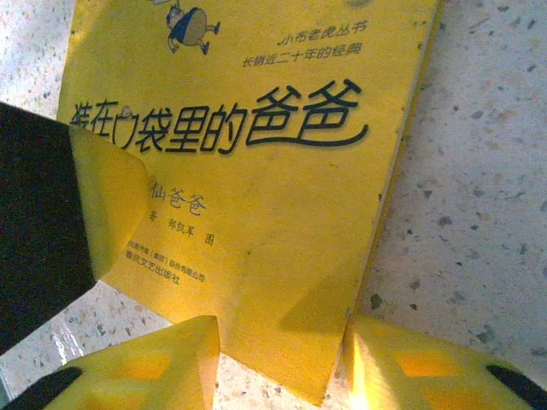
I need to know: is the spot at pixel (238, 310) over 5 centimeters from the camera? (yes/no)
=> Yes.
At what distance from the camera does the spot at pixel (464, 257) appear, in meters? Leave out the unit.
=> 0.084
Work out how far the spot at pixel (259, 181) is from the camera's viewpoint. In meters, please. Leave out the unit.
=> 0.095
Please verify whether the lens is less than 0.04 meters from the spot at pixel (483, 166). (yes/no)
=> No.
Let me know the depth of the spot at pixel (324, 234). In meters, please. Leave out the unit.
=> 0.086
